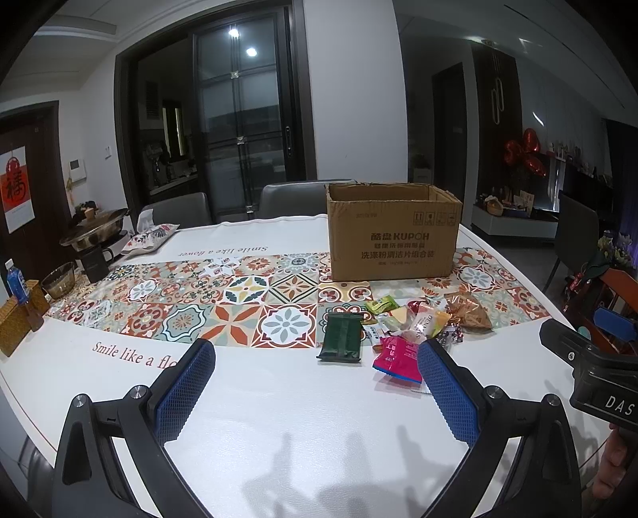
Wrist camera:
Question: If the cardboard box near [377, 223] were tagged 'small' and the dark green snack packet near [342, 340] tagged 'large', would the tags be wrong?
Answer: Yes

Question: Would you advise leaving a bigger empty area for the cardboard box near [377, 223] than for the dark green snack packet near [342, 340] on a desk?
Answer: Yes

